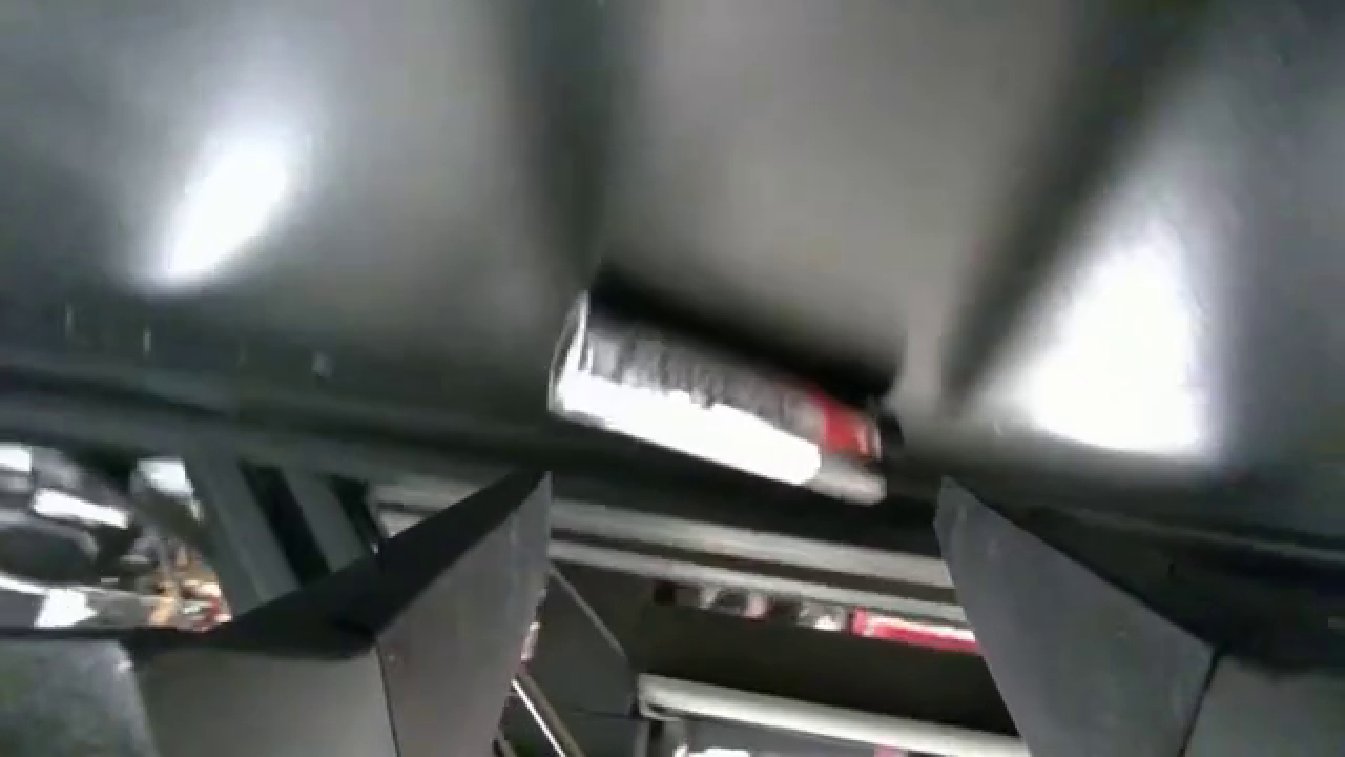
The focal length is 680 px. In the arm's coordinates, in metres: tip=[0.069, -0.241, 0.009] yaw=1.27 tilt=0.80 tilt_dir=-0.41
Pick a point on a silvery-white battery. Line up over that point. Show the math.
Silvery-white battery: at (642, 385)
Where the gripper would land: (744, 465)
Offset right in the image ~ -0.016 m
Offset up in the image ~ 0.017 m
Image right, in the arm's axes = (cos(yaw), sin(yaw)) = (cos(1.27), sin(1.27)) = (0.296, 0.955)
Image up, in the arm's axes = (-sin(yaw), cos(yaw)) = (-0.955, 0.296)
Move = offset right * image right + offset up * image up = -0.016 * (0.296, 0.955) + 0.017 * (-0.955, 0.296) = (-0.021, -0.010) m
Target = tip + move = (0.069, -0.241) + (-0.021, -0.010) = (0.048, -0.251) m
Distance to move = sqrt((-0.021)**2 + (-0.010)**2) = 0.023 m
Lined up before the move (within 0.02 m)? 0.023 >= 0.02, so no
